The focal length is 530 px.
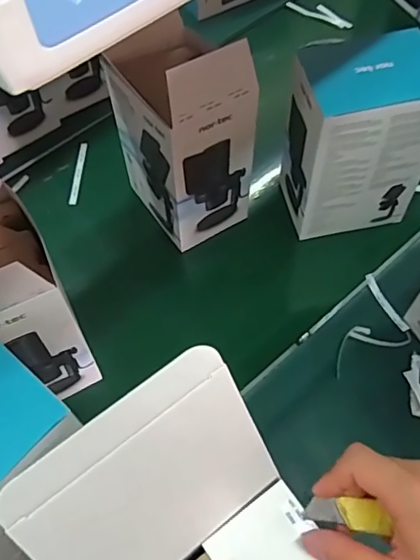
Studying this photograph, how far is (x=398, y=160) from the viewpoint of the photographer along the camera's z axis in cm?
62.8

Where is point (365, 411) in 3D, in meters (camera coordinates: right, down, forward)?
(0.179, 0.151, 0.623)

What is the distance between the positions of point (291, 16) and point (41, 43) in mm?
1068

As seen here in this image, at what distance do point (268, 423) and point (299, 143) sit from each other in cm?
34.7

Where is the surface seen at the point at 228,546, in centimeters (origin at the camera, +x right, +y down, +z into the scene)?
(1.2, 17.6, 35.4)

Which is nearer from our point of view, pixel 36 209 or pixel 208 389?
pixel 208 389

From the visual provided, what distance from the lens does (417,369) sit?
63.9 cm

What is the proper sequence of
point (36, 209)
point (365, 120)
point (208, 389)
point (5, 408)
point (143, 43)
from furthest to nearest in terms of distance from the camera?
point (36, 209)
point (143, 43)
point (365, 120)
point (5, 408)
point (208, 389)

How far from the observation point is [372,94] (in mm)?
672

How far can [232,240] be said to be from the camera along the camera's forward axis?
0.827m

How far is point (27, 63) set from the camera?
0.363 ft

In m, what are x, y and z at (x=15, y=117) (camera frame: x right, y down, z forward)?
(-0.302, -0.252, 0.799)

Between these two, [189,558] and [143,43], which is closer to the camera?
[189,558]

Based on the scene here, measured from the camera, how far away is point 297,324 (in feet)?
2.850

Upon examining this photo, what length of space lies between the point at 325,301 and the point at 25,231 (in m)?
0.509

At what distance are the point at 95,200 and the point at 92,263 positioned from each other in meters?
0.105

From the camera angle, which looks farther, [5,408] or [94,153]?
[94,153]

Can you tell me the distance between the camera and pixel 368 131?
0.580 m

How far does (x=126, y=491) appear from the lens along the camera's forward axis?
0.311 meters

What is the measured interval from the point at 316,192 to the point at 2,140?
49.1 centimetres

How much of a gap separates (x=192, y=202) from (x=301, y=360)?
0.791 feet

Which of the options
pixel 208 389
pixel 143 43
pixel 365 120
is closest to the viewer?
pixel 208 389

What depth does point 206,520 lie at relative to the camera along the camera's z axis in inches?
13.87
